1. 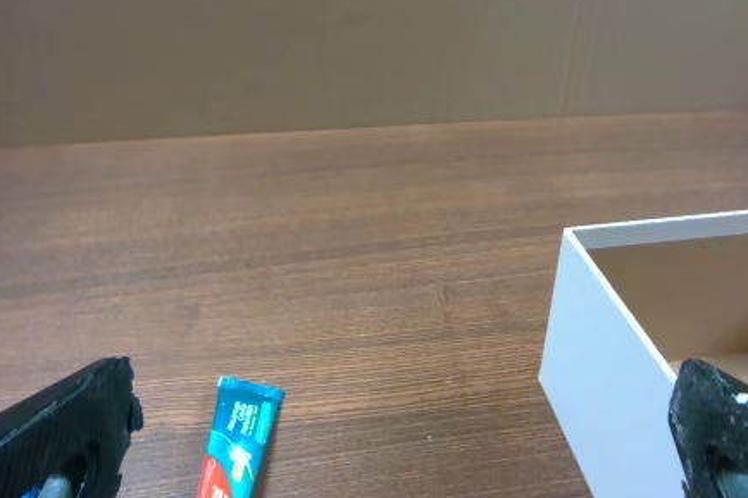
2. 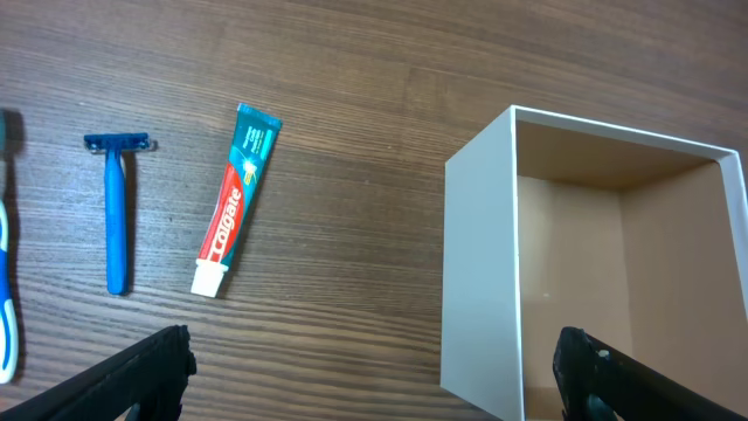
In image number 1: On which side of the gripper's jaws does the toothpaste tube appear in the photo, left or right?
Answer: Left.
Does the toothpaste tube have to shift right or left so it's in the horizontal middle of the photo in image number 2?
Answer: Right.
